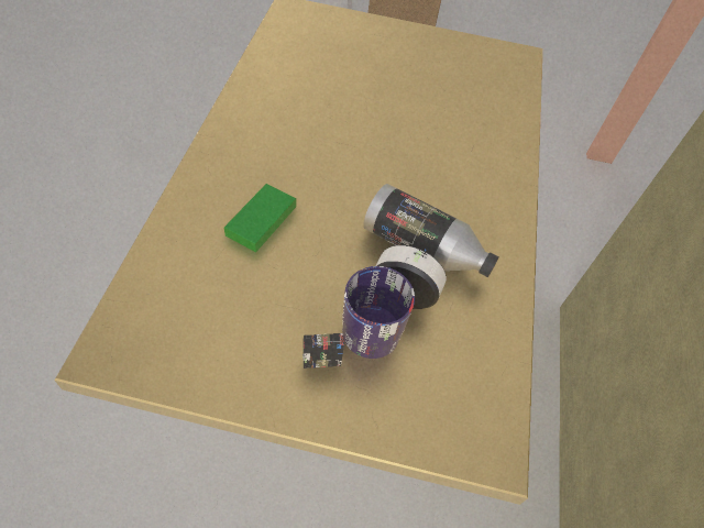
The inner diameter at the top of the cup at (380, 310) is 7.2 cm.
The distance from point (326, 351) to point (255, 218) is 22.5 cm.
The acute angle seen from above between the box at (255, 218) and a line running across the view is 60 degrees.
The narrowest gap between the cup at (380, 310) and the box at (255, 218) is 15.0 cm.
